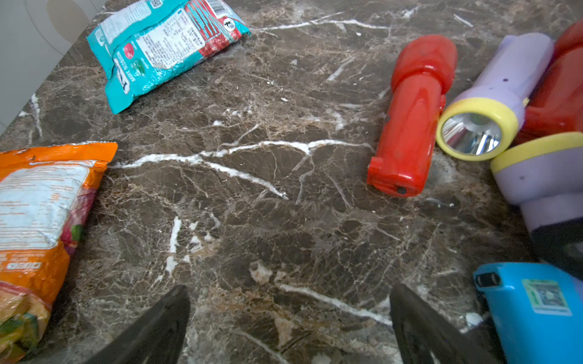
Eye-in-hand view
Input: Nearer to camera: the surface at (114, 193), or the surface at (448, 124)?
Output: The surface at (448, 124).
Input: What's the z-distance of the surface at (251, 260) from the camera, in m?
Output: ~0.149 m.
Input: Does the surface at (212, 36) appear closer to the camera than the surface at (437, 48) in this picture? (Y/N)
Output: N.
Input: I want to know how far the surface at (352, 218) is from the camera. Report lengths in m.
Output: ~0.156 m.
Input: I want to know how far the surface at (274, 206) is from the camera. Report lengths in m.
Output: ~0.164 m.
